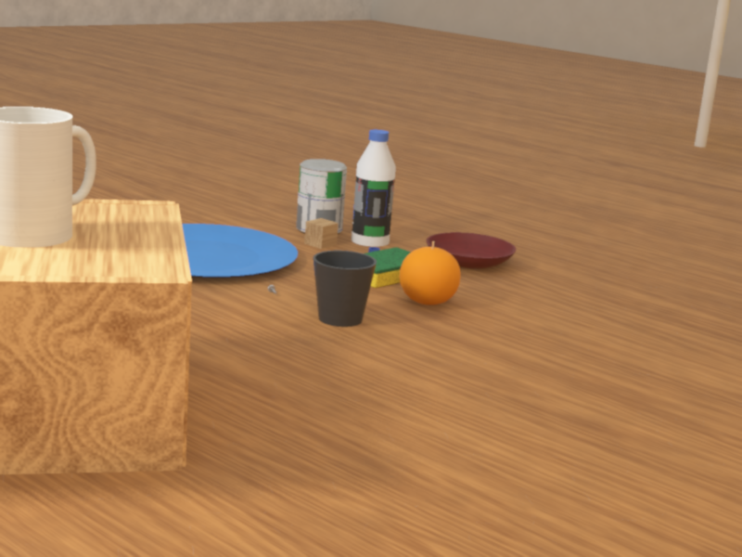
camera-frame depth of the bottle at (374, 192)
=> About 5.8ft.
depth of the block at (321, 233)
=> About 5.7ft.
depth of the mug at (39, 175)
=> About 3.4ft.
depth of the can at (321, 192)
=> About 5.8ft.
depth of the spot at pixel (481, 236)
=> About 5.9ft.
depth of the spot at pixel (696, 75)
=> About 14.4ft.
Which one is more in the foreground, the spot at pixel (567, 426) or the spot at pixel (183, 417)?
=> That's the spot at pixel (183, 417).
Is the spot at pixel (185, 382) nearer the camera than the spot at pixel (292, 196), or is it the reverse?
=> The closer one is the spot at pixel (185, 382).
